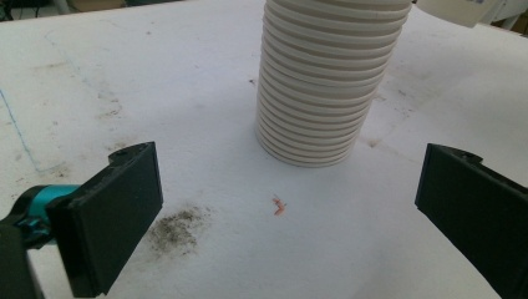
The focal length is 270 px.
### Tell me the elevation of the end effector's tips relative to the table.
The tips are 4 cm up.

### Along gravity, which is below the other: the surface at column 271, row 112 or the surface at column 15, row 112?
It's the surface at column 15, row 112.

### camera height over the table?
The camera is at 12 cm.

